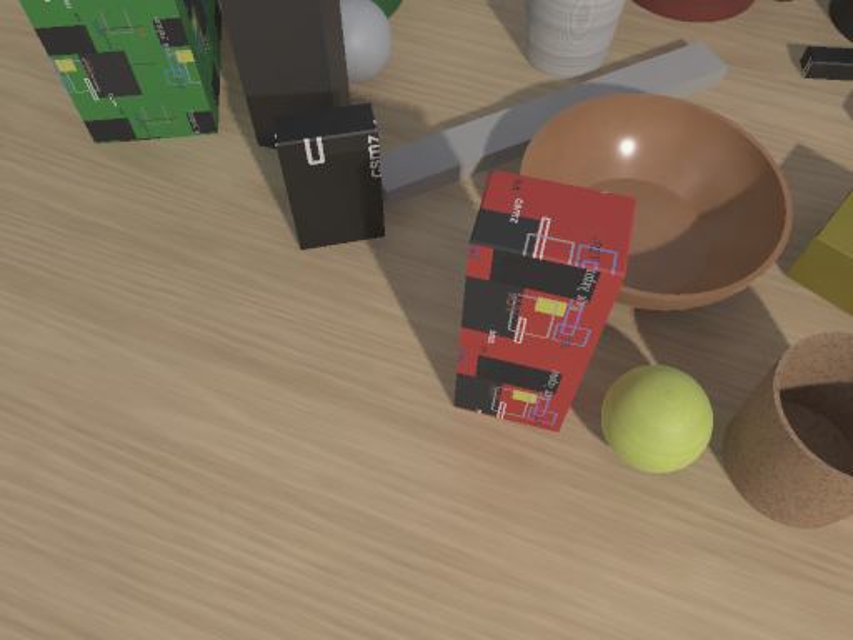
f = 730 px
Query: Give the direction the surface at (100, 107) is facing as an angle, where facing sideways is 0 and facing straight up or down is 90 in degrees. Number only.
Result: 0
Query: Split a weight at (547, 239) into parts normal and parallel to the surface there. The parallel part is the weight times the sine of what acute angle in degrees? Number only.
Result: 0
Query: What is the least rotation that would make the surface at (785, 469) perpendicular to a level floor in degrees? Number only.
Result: 1
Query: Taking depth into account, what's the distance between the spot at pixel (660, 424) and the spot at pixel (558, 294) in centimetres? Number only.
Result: 7.5
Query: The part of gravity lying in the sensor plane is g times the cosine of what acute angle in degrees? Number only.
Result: 59
